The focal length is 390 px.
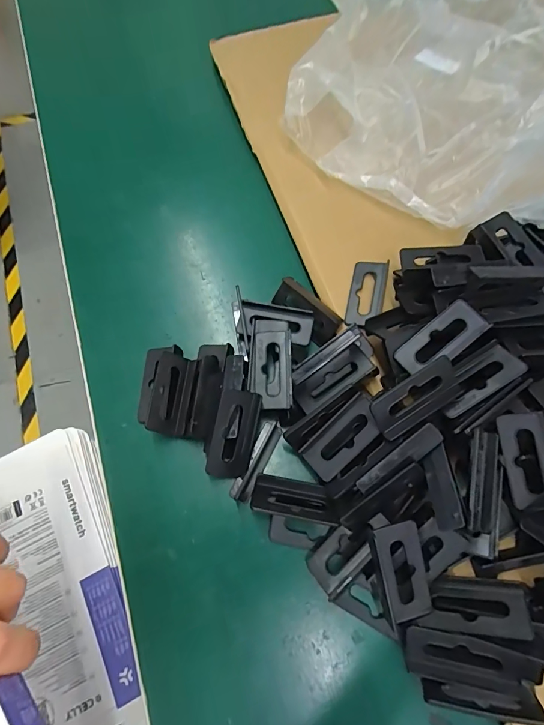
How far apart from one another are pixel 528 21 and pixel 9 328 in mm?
1253

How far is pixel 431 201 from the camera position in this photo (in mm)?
268

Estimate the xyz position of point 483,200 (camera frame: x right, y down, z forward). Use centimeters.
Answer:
(13.9, -10.7, 25.3)

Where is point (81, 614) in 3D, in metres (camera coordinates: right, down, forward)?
(-0.142, 0.188, 0.287)

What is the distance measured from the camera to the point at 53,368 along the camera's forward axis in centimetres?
104.7

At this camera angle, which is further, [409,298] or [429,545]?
[409,298]

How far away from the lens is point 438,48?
0.329 meters

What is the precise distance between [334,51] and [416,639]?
40.0 centimetres

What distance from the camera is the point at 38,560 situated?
30.1cm

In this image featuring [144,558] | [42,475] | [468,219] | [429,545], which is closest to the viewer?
[429,545]

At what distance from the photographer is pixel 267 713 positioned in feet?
0.610

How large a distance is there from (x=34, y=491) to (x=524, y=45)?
561 mm

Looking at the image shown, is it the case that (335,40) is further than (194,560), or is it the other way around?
(335,40)

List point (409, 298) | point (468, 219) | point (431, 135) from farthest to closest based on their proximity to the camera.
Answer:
point (431, 135) → point (468, 219) → point (409, 298)

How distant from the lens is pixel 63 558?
0.989 ft

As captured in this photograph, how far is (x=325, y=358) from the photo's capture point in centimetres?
22.8

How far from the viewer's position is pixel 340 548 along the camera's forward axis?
199 millimetres

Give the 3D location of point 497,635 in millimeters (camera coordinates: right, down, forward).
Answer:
(97, 118, 167)

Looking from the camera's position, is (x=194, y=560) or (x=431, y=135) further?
(x=431, y=135)

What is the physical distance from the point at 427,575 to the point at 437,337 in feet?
0.385

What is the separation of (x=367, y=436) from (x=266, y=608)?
0.352 ft

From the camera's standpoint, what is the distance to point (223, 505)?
0.220 meters
